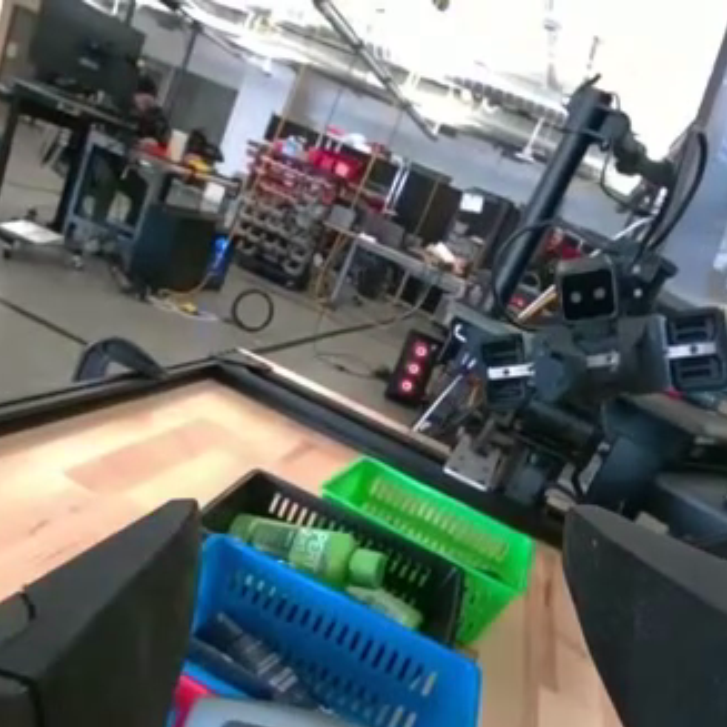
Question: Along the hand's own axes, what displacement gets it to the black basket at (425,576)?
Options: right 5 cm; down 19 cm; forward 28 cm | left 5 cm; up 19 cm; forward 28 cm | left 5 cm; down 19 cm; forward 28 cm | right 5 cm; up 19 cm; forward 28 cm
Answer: right 5 cm; down 19 cm; forward 28 cm

